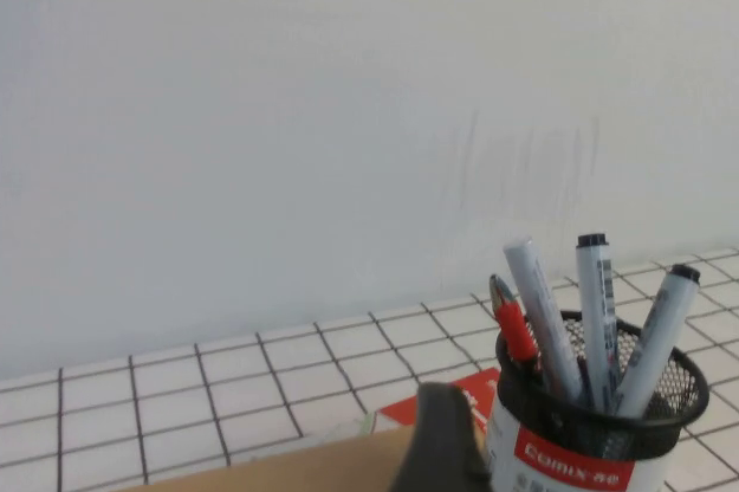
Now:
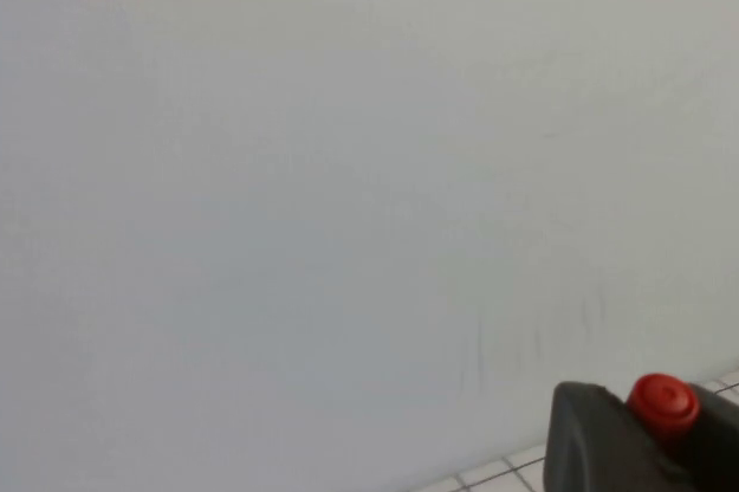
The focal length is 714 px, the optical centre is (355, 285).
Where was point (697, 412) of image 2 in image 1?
on the gripper
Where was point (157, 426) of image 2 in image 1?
[145, 177]
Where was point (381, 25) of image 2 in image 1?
out of view
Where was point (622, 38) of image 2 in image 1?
out of view
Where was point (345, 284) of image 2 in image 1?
[358, 58]
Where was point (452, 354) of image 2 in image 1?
[453, 171]
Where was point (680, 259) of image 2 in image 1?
[691, 118]
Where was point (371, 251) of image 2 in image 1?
[389, 26]
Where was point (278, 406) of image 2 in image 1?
[271, 187]
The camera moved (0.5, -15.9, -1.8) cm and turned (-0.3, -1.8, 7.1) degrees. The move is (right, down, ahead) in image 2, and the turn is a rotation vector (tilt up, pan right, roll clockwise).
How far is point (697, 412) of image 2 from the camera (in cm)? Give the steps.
In image 1: it moves with the camera, so can't triangulate
Depth ≈ 10.1 cm
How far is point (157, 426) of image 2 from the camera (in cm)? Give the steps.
In image 1: (145, 177)
Lens distortion: small
Without the rotation = (145, 177) rotated by (0.3, 1.8, -7.1) degrees = (157, 199)
Disparity in y = 199 - 426 = -227 px
Pixels from centre = 199 - 285 = -86 px
Depth = (focal length × move down - pixels from centre × move ahead) / disparity = (714 × (-15.9) - (-86) × (-1.8)) / (-227) = (-11352.6 - 154.8) / (-227) = -11507.4 / (-227) = 50.7 cm
